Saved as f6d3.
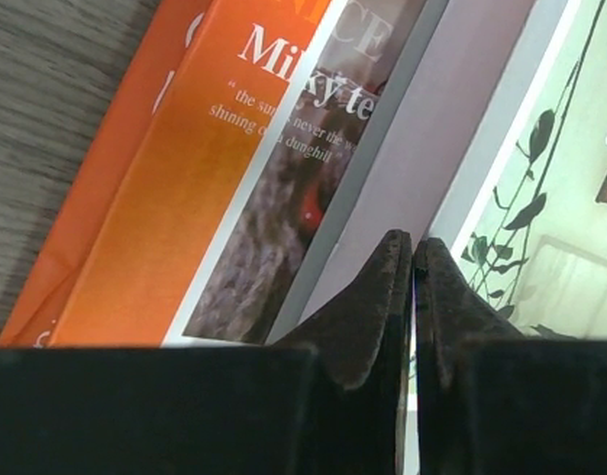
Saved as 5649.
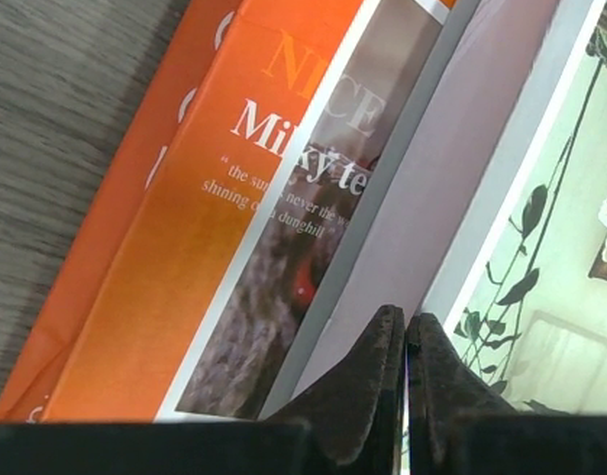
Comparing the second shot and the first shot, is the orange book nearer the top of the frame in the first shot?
yes
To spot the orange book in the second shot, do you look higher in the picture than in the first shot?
no
